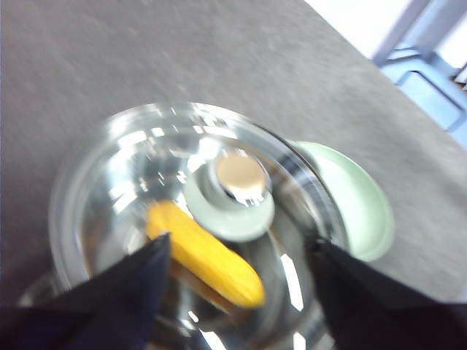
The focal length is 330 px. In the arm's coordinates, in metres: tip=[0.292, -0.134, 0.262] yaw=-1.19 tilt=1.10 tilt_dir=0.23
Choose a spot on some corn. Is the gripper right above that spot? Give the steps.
Corn: at (208, 255)
Spot straight below the gripper: below the picture
Gap right in the picture ~ 0.005 m
Gap up in the picture ~ 0.040 m
Picture right, in the arm's axes = (cos(yaw), sin(yaw)) = (cos(-1.19), sin(-1.19)) = (0.372, -0.928)
Picture up, in the arm's axes = (-sin(yaw), cos(yaw)) = (0.928, 0.372)
Move = gap right * picture right + gap up * picture up = 0.005 * (0.372, -0.928) + 0.040 * (0.928, 0.372) = (0.039, 0.010) m
Goal = tip + move = (0.292, -0.134) + (0.039, 0.010) = (0.331, -0.124) m
Distance to move = sqrt(0.039**2 + 0.010**2) = 0.040 m
Lined up (within 0.02 m)? 0.040 >= 0.02, so no
